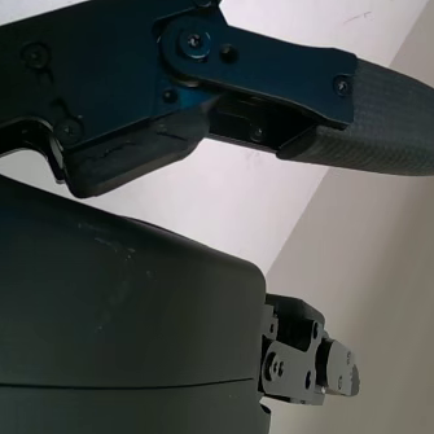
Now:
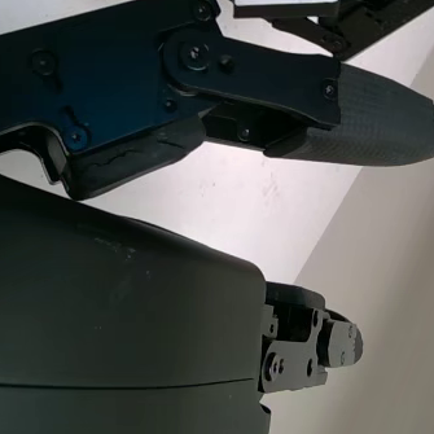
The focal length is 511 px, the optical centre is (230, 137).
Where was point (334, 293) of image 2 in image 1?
[314, 277]
